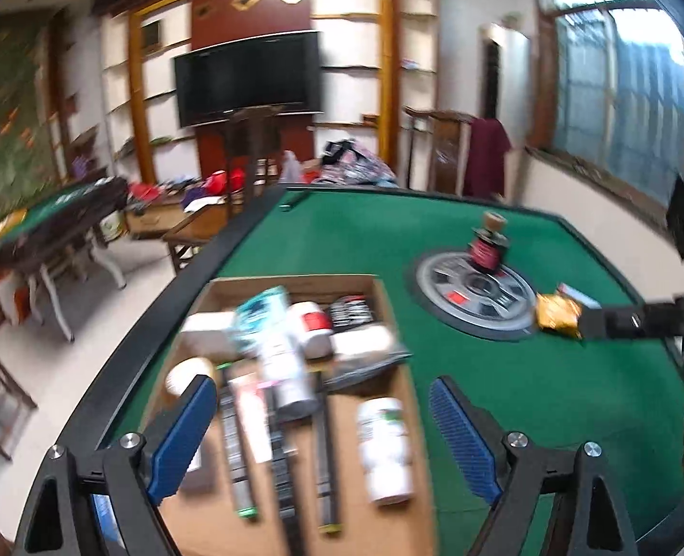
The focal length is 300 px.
Is a cardboard tray in the frame?
Yes
Point <111, 342> is how far from the camera? Use centimetres.
124.0 centimetres
Determine whether the round grey disc or point <395, 377> is closer to the camera.
Point <395, 377>
Locate the dark TV and estimate the distance from the camera (centimetres).
<248, 75>, 180.9 centimetres
Find a green felt desk. Give the pixel, then the depth in centimetres.
<492, 385>, 26.1 centimetres
